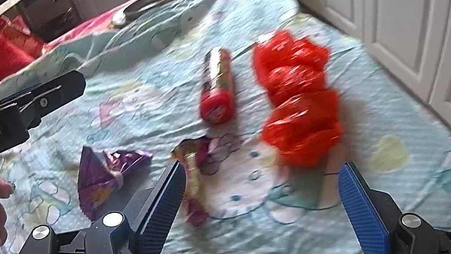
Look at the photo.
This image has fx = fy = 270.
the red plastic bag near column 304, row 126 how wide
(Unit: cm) 6.5 cm
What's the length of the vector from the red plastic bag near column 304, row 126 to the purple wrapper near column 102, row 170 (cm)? 17.3 cm
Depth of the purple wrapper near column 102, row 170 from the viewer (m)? 0.196 m
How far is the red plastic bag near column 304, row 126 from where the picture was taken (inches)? 7.5 in
